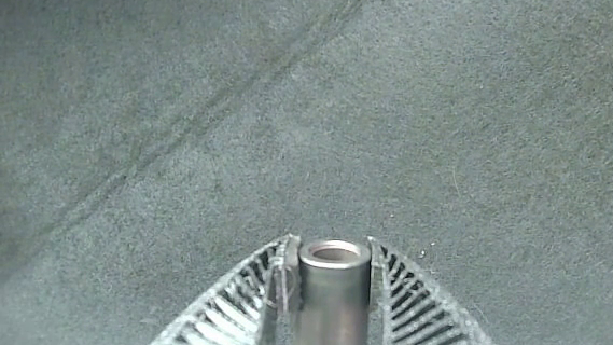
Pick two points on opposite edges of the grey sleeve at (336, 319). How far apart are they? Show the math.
Physical size ~ 2.0 cm
Opposite edges: (289, 317), (368, 321)
Size in the image = sqrt((368 - 289)**2 + (321 - 317)**2) = 79 px
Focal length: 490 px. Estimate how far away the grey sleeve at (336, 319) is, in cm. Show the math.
Depth = focal length * physical size / size in the image = 490 * 2.0 / 79 = 12.4 cm
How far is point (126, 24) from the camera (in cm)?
24.7
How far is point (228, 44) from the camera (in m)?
0.23
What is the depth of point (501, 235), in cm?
19.3
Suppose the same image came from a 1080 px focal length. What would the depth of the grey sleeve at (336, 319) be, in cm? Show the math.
Depth = focal length * physical size / size in the image = 1080 * 2.0 / 79 = 27.3 cm
